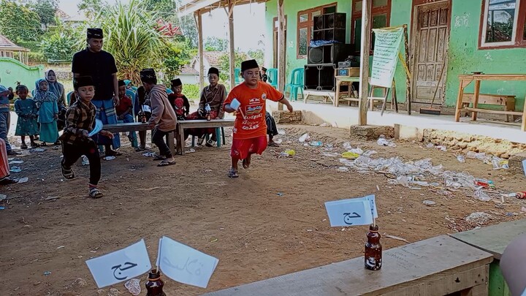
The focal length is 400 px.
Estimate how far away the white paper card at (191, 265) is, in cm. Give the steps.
Edge pixels: (158, 248), (213, 272)
Real size: about 21.8 cm
Size in the image = sqrt((213 - 158)^2 + (272 - 248)^2) = 60 px
Depth = focal length * real size / size in the image = 400 * 21.8 / 60 = 145.3 cm
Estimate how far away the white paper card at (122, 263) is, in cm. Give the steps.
Edge pixels: (92, 276), (148, 254)
Real size: about 22.0 cm
Size in the image = sqrt((148 - 92)^2 + (276 - 254)^2) = 60 px
Depth = focal length * real size / size in the image = 400 * 22.0 / 60 = 146.7 cm
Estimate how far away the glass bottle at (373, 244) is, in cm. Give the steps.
Edge pixels: (373, 224), (373, 270)
Real size: about 21.8 cm
Size in the image = 270 - 224 = 46 px
Depth = focal length * real size / size in the image = 400 * 21.8 / 46 = 189.6 cm
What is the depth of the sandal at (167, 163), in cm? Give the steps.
Edge pixels: (157, 165), (175, 162)
Real size: about 30.0 cm
Size in the image = sqrt((175 - 157)^2 + (165 - 162)^2) = 18 px
Depth = focal length * real size / size in the image = 400 * 30.0 / 18 = 666.7 cm
